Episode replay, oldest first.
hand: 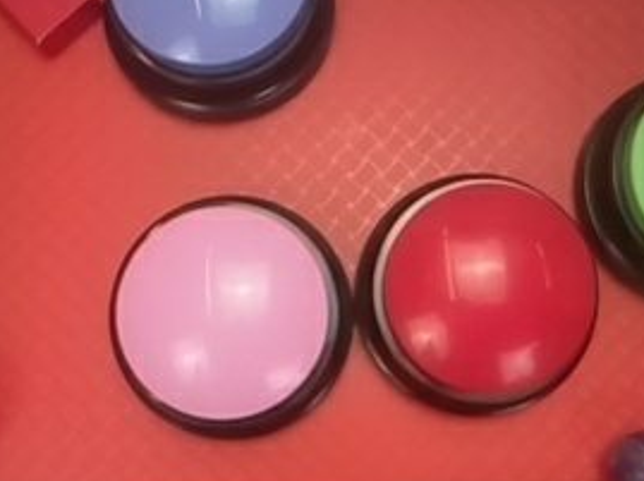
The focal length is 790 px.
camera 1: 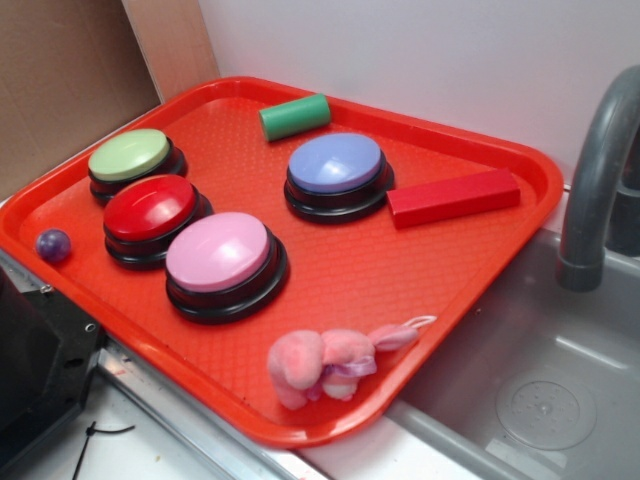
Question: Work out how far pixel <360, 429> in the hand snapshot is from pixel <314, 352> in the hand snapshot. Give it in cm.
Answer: 4.4

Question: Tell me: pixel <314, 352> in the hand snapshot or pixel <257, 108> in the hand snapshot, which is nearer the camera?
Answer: pixel <314, 352> in the hand snapshot

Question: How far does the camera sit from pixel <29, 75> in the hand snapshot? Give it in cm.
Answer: 31.6

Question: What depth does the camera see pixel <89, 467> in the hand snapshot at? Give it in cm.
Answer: 28.9

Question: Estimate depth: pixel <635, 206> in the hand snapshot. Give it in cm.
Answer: 27.0

